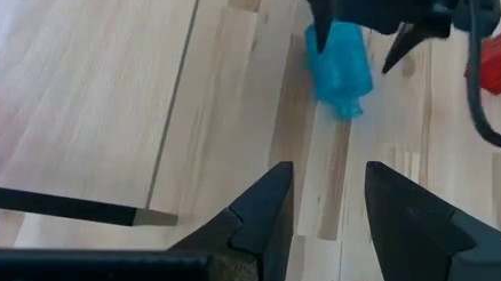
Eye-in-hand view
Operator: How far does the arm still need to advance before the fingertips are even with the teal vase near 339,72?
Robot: Approximately 29.8 centimetres.
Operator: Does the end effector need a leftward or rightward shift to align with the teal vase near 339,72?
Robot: Right.
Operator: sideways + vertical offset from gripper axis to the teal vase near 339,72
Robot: Right by 3.0 centimetres; down by 4.0 centimetres.
